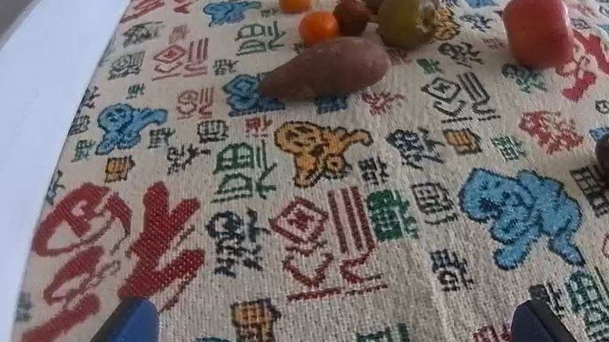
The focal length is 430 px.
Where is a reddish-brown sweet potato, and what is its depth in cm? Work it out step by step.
Location: (336, 67)
Edge pixels: (258, 89), (386, 54)
Size in the image = sqrt((386 - 258)**2 + (89 - 54)**2) = 133 px
True size ~ 9.1 cm
Distance from the camera = focal length * true size / size in the image = 430 * 9.1 / 133 = 29.4 cm
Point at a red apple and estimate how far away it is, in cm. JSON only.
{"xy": [537, 17], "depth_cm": 28.4}
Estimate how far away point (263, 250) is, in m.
0.221
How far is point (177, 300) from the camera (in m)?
0.203
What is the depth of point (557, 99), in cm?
29.8
